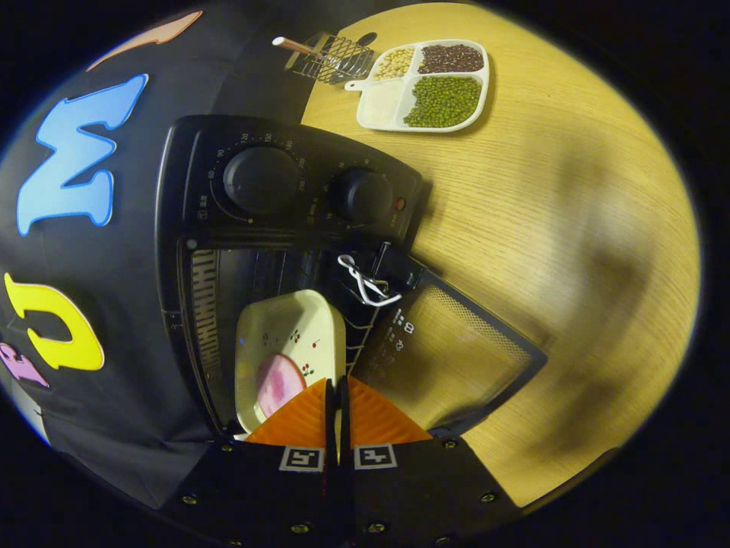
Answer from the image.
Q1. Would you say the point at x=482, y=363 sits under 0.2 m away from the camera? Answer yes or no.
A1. Yes

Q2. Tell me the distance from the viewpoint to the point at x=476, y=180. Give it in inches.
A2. ~6.1 in

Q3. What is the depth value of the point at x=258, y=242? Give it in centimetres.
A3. ~12.0 cm

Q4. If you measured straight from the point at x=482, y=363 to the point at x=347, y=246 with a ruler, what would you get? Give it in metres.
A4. ~0.121 m

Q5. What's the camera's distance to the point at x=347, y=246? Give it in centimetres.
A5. ~16.3 cm

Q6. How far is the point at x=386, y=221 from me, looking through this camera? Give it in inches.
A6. ~6.6 in

